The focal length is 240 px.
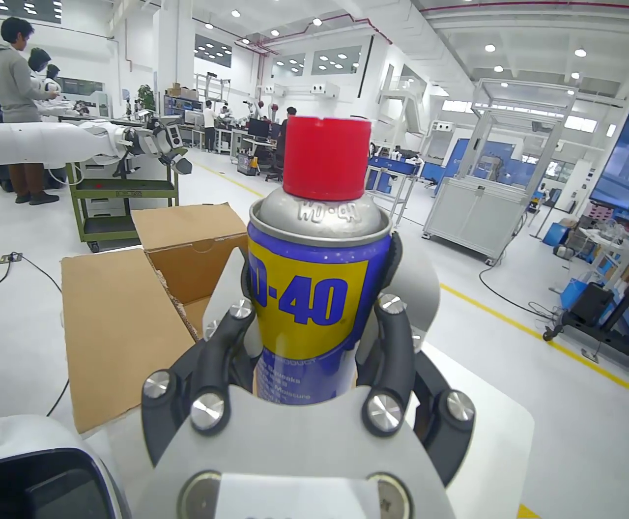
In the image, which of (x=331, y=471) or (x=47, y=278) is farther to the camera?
(x=47, y=278)

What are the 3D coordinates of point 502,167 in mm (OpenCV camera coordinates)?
(2698, -1191, 2995)

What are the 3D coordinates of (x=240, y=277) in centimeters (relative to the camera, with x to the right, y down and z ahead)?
(-2.9, 1.1, 10.4)

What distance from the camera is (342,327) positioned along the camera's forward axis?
0.329ft

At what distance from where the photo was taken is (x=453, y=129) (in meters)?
5.297

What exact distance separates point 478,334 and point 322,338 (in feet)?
6.791

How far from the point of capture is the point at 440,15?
343.0 centimetres

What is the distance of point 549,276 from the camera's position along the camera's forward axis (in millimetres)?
2893

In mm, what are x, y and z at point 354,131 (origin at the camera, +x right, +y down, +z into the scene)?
(17, -43, 80)

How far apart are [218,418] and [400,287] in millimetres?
71

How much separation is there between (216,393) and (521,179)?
4.639 meters

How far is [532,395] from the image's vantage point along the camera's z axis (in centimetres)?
121.7

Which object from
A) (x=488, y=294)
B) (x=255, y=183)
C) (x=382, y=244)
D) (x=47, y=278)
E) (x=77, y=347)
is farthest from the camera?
(x=255, y=183)

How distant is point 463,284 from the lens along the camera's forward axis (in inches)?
91.40

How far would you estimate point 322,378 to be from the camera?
110 mm

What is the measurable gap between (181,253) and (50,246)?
6.210 feet

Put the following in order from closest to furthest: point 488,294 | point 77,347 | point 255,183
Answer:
1. point 77,347
2. point 488,294
3. point 255,183

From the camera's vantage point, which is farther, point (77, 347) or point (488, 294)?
point (488, 294)

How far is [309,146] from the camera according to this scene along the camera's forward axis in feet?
0.268

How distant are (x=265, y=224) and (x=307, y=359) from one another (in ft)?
0.202

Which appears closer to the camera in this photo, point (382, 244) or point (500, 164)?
point (382, 244)

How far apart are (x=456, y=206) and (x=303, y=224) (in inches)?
144.78

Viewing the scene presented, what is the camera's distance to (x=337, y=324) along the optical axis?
0.323 ft
